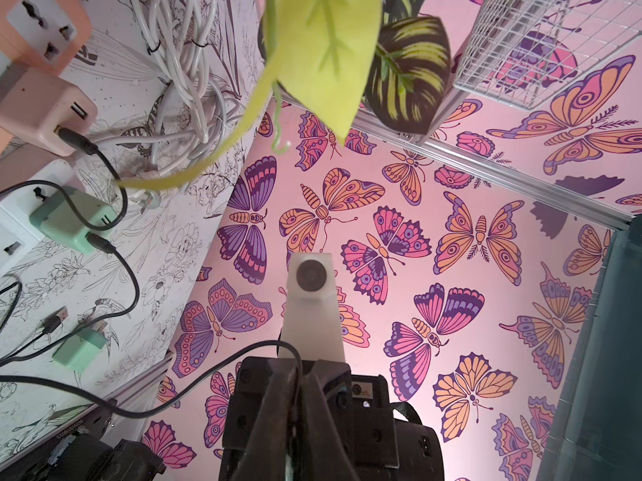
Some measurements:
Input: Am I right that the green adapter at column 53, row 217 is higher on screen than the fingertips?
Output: Yes.
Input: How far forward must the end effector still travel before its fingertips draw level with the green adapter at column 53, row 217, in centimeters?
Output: Approximately 14 cm.
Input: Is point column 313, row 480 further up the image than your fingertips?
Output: No.
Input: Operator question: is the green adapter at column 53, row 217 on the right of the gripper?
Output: No.
